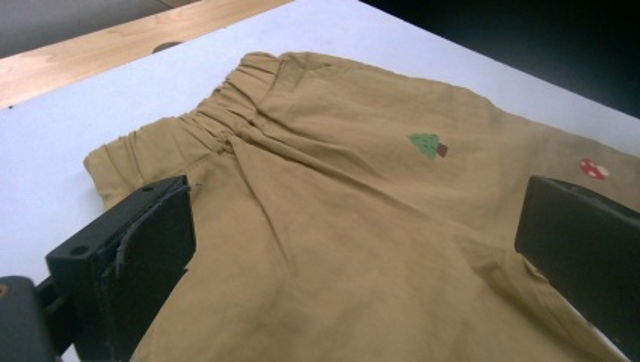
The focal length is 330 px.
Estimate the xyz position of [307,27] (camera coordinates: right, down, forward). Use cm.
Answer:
(-1.5, -17.6, 37.4)

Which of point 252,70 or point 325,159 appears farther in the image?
point 252,70

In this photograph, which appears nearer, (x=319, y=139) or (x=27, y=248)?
(x=27, y=248)

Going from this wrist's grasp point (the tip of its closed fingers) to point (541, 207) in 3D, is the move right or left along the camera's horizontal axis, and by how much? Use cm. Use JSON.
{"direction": "right", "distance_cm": 4.7}

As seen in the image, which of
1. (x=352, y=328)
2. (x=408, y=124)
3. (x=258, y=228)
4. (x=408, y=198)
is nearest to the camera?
(x=352, y=328)

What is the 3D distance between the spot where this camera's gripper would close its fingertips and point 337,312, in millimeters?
74

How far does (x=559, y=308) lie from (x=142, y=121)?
0.29 metres

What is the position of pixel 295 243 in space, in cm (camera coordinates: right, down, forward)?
(-1.3, 3.4, 17.8)

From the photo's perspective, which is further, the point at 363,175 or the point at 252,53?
the point at 252,53

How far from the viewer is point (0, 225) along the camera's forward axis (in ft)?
0.57

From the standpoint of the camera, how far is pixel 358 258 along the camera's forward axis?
0.18 m

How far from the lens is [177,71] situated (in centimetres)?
28.3

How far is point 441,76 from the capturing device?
1.139 feet

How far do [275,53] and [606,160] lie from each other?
1.057 ft

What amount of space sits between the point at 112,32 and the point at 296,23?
19.7 cm

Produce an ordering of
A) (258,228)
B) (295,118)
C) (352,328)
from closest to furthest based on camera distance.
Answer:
(352,328) → (258,228) → (295,118)

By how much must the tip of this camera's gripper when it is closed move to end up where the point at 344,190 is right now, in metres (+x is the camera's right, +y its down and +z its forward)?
(0.006, 0.004, 0.096)

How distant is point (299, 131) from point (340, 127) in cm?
3.0

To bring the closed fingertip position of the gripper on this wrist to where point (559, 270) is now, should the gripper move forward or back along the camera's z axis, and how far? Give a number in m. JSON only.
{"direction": "back", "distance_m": 0.034}

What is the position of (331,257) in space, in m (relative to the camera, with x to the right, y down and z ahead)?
(0.006, 0.041, 0.176)

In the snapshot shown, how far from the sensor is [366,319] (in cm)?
15.6

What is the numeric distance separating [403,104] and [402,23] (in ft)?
0.64

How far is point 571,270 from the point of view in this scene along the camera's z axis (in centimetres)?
7.5

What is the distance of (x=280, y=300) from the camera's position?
153mm

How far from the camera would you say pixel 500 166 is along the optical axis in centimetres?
24.3

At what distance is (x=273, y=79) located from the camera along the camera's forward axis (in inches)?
10.48
